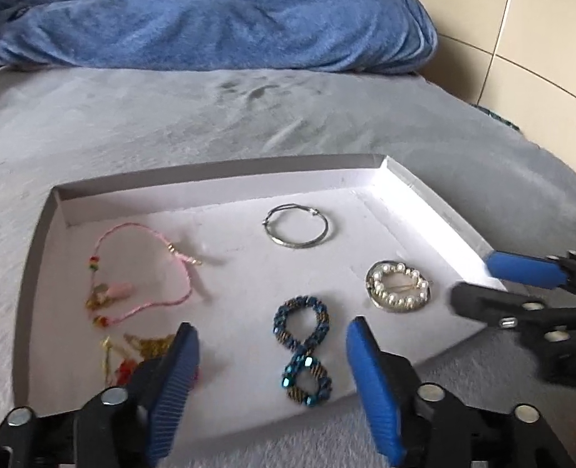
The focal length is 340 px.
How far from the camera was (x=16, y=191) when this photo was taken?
9.76 inches

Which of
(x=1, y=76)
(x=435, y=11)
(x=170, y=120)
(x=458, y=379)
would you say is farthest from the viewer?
(x=435, y=11)

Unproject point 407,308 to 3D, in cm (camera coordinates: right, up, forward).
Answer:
(7.8, -4.8, 20.9)

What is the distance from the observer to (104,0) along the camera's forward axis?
63.9 centimetres

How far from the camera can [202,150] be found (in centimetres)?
35.4

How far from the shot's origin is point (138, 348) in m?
0.16

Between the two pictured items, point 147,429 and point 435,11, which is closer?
point 147,429

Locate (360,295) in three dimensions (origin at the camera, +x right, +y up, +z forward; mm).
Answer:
(47, -40, 218)

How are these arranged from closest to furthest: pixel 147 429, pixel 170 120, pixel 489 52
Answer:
pixel 147 429 → pixel 170 120 → pixel 489 52

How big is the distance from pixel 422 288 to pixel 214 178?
0.565ft

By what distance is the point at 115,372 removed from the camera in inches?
5.67

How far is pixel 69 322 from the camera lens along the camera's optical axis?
6.33 inches

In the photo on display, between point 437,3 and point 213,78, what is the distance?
1462mm

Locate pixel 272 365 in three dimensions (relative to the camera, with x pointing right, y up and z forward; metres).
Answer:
(-0.008, -0.068, 0.169)

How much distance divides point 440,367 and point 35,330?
224 millimetres

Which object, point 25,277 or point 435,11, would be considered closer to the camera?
point 25,277

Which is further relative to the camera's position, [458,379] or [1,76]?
[1,76]

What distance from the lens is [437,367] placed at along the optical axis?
0.591 ft

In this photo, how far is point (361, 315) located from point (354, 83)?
2.224 ft

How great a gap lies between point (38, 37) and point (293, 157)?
77.0 cm

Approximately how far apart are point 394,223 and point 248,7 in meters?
0.78

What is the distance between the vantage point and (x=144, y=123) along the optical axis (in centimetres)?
38.7

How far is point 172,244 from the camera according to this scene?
0.738 feet
